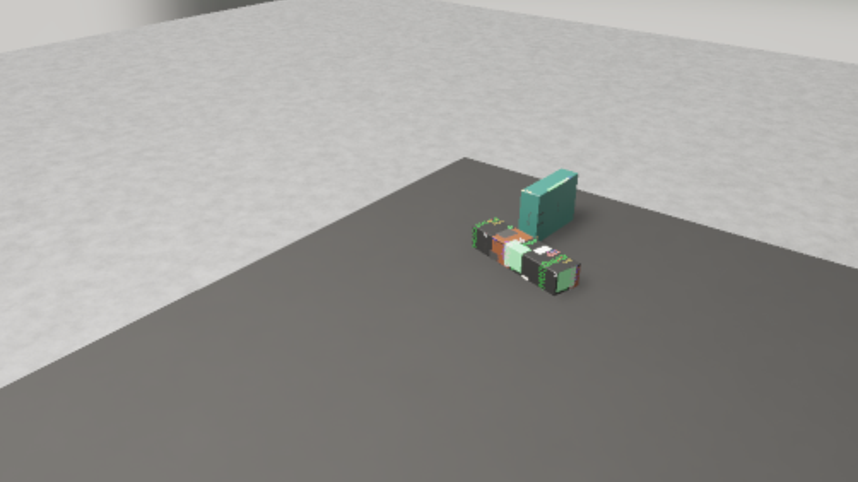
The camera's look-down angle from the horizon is 28 deg.
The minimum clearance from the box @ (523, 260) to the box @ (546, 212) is 20mm.
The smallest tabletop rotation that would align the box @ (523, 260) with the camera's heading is 37 deg.
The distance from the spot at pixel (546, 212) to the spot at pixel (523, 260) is 92mm.
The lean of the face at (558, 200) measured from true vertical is 0 deg.
